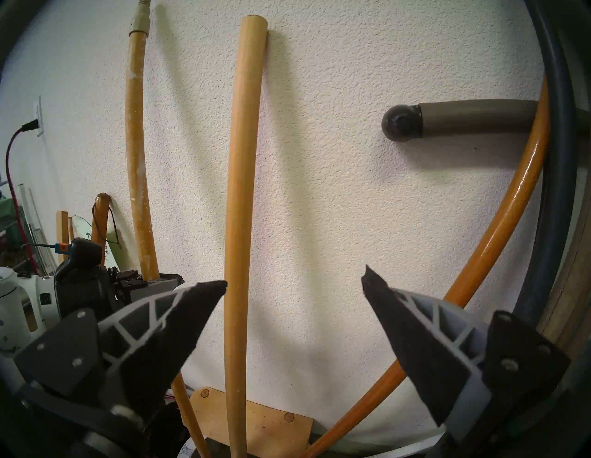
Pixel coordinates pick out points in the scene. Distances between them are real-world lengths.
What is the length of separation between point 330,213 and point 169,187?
27.8 cm

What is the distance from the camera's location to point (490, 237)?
0.181m

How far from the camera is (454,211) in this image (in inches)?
10.03

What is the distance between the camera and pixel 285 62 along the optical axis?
24.9cm

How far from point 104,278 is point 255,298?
245 millimetres

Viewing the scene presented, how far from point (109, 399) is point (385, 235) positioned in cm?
30.5

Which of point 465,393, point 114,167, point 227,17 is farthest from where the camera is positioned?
point 114,167

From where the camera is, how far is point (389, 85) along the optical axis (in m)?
0.227

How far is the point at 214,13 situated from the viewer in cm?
24.5

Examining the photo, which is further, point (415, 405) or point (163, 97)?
point (415, 405)

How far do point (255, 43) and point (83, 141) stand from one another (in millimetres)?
452

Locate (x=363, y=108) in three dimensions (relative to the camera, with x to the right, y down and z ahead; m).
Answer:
(0.082, -0.132, 0.245)

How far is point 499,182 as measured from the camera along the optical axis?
225mm

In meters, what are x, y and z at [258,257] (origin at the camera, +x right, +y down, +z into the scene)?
(-0.056, 0.054, 0.372)

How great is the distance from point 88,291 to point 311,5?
1.382ft

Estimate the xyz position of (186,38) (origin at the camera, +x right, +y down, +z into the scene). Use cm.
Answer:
(-14.9, -26.1, 26.8)

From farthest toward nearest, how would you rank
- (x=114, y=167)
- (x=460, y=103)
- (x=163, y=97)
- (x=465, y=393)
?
(x=114, y=167), (x=163, y=97), (x=460, y=103), (x=465, y=393)

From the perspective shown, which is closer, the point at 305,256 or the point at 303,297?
the point at 305,256

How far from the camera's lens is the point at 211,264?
41.2 cm

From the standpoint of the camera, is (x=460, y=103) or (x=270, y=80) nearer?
(x=460, y=103)

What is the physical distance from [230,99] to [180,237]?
262mm

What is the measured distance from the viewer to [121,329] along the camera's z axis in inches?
2.51

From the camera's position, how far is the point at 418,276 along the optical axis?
0.301 m
